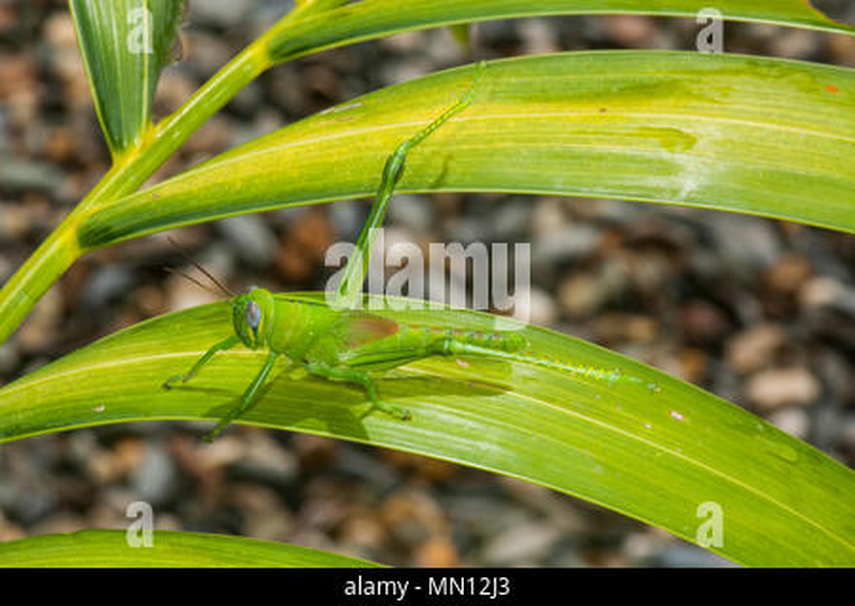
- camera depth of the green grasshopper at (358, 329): 18.3 cm.
